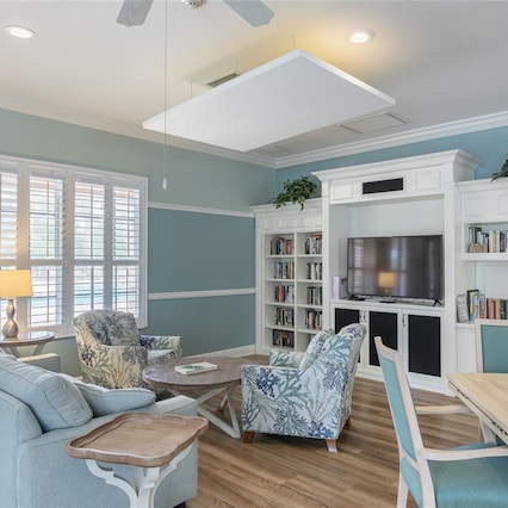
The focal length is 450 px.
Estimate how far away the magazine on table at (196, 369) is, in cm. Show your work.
Opposite edges: (175, 371), (217, 365)
Actual size ≈ 34.8 cm
Size in the image = √((217 - 175)² + (371 - 365)²) = 42 px
Distance from the camera = focal length × actual size / size in the image = 450 × 34.8 / 42 = 372.9 cm
